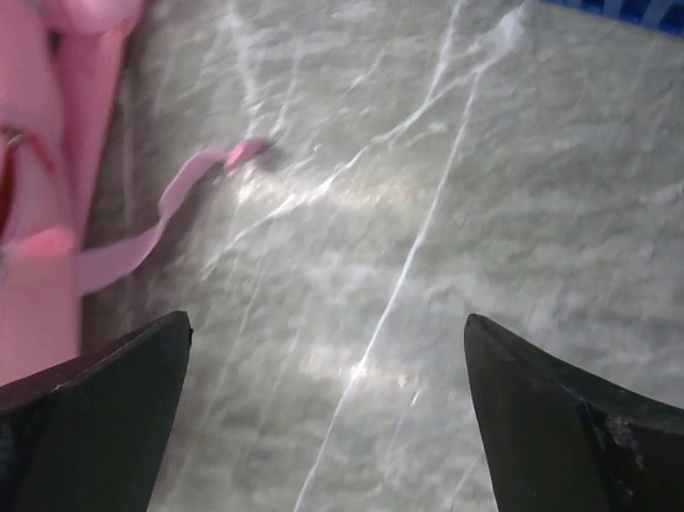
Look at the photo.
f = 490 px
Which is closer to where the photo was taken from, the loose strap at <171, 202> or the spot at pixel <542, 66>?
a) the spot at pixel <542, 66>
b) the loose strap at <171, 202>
a
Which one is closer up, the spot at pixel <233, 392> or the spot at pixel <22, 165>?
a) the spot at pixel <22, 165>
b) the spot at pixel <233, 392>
a
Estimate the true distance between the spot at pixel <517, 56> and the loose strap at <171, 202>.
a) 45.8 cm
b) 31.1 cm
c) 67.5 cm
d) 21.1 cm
d
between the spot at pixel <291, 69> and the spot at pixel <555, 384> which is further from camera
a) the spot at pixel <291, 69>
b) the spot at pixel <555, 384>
a
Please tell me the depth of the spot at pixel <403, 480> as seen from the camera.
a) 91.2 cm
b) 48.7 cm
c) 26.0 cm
c
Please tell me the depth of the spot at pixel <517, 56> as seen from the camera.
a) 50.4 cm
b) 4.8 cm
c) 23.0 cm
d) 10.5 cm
c
